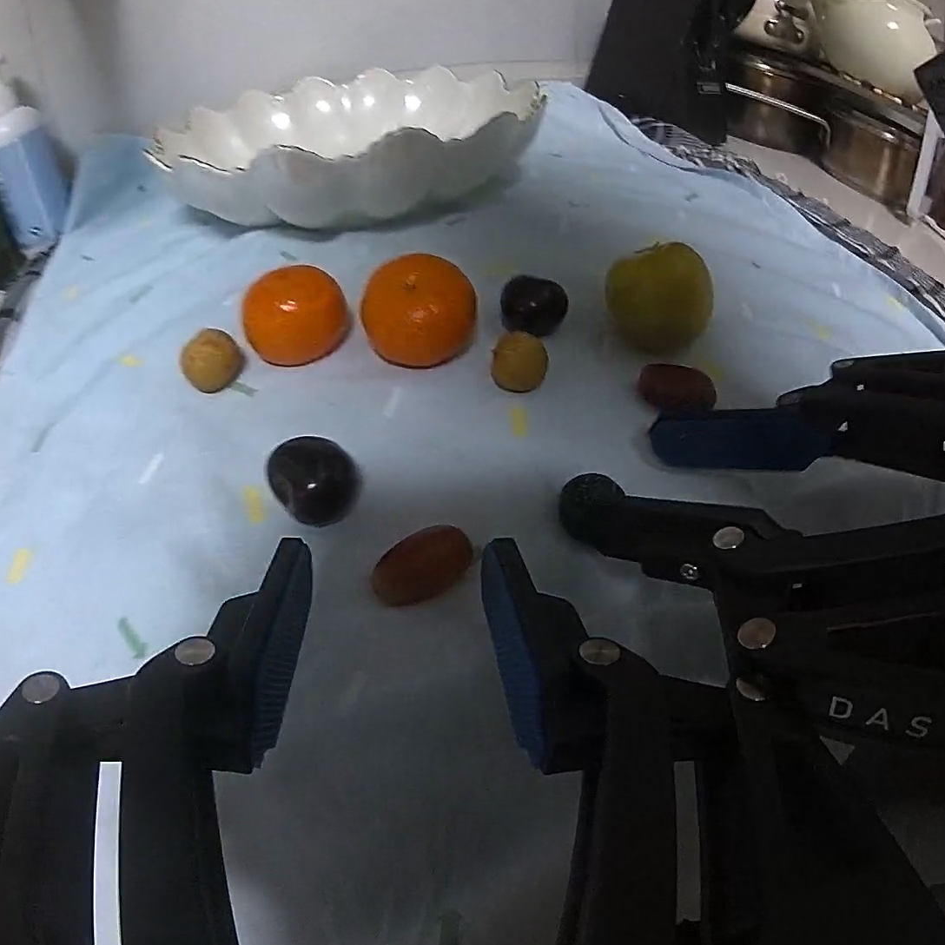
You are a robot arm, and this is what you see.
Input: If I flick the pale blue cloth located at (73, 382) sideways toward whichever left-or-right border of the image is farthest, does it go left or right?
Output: right
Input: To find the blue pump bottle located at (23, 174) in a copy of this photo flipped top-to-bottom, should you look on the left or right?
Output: left
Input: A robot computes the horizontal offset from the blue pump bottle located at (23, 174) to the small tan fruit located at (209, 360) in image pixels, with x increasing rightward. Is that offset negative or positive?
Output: positive
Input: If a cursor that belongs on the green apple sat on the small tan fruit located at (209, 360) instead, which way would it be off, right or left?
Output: left
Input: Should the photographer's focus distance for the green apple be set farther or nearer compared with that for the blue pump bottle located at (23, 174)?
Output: nearer
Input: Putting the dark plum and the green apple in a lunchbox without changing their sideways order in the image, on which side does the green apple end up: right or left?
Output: right
